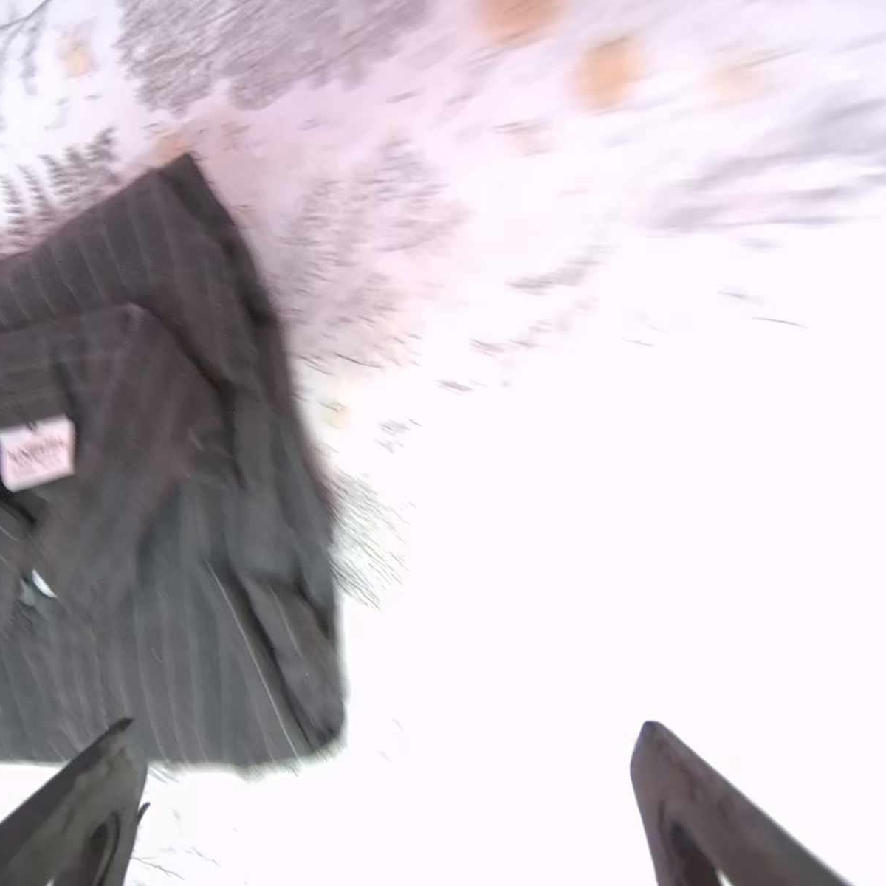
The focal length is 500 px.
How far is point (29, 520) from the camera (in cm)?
20.5
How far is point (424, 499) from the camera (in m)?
0.21
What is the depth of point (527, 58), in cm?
16.6
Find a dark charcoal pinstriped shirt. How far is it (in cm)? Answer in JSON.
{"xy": [117, 327], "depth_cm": 18.9}
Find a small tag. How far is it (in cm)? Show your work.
Position in the image: (33, 447)
Edges: (30, 423), (44, 482)
Apparent span = sqrt((44 - 30)^2 + (482 - 423)^2) = 61 px
Real span ≈ 2.3 cm
Distance from the camera = focal length * real span / apparent span = 500 * 2.3 / 61 = 18.9 cm
